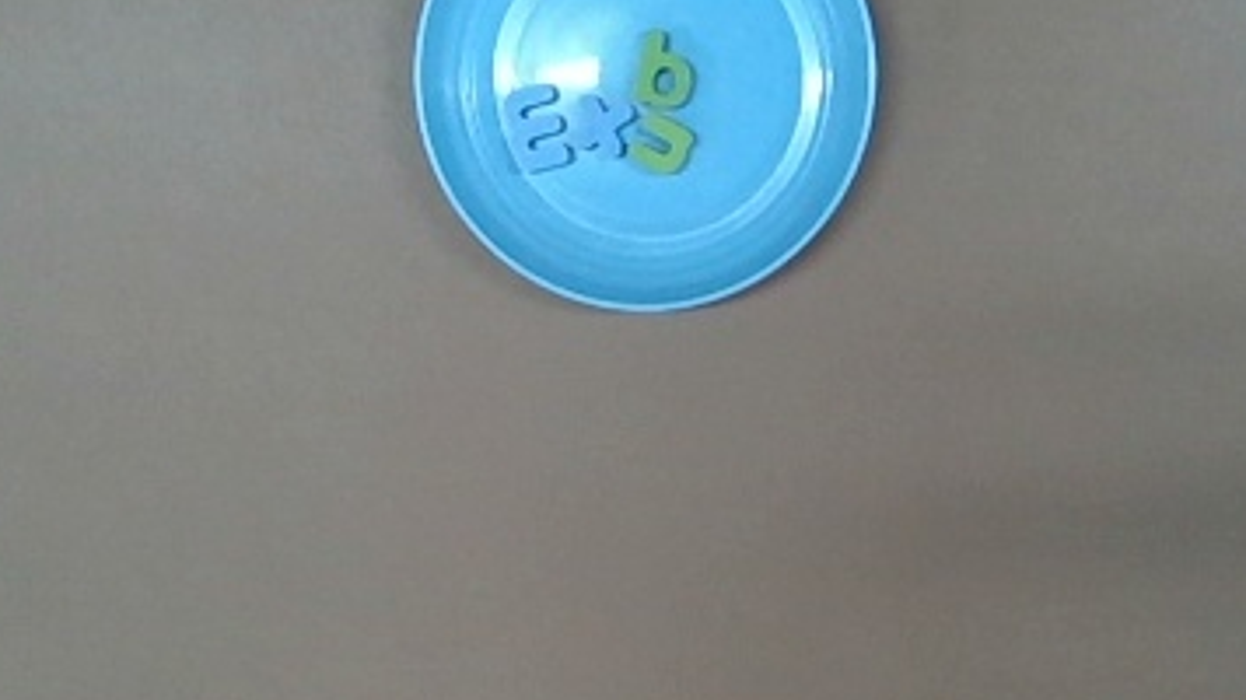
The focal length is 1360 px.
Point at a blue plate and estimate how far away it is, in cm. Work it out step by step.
Position in the image: (649, 54)
Opposite edges: (418, 75), (873, 75)
Apparent size = 873 − 418 = 455 px
Physical size ≈ 19.8 cm
Distance = focal length × physical size / apparent size = 1360 × 19.8 / 455 = 59.2 cm
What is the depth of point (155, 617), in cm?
66.2
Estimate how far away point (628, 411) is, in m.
0.637
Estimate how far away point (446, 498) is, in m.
0.647
